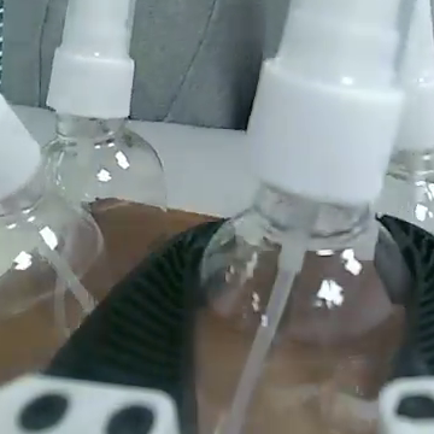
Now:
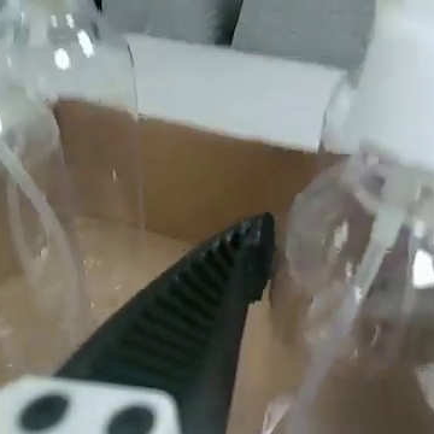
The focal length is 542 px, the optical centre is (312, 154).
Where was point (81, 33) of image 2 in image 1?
[118, 153]
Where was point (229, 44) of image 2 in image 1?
[245, 130]
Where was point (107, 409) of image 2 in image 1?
on the gripper
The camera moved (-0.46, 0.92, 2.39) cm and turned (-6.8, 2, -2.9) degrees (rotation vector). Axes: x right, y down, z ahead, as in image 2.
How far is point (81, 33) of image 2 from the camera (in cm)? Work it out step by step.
Match in image 1: (118, 153)
Lens distortion: small
With the camera's turn undone = (118, 153) rotated by (6.8, -2, 2.9) degrees = (97, 77)
Parallax in y = 77 - 33 = 44 px
Pixels from centre = 77 - 154 = -77 px
Depth = (focal length * move down - pixels from centre * move ahead) / parallax = (542 * 0.92 - (-77) * 2.39) / 44 = (498.64 - (-184.03)) / 44 = 682.67 / 44 = 15.5 cm
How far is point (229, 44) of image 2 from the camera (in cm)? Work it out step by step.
Match in image 1: (245, 130)
Lens distortion: small
With the camera's turn undone = (245, 130) rotated by (6.8, -2, 2.9) degrees = (228, 61)
Parallax in y = 61 - 44 = 17 px
Pixels from centre = 61 - 154 = -93 px
Depth = (focal length * move down - pixels from centre * move ahead) / parallax = (542 * 0.92 - (-93) * 2.39) / 17 = (498.64 - (-222.27)) / 17 = 720.91 / 17 = 42.4 cm
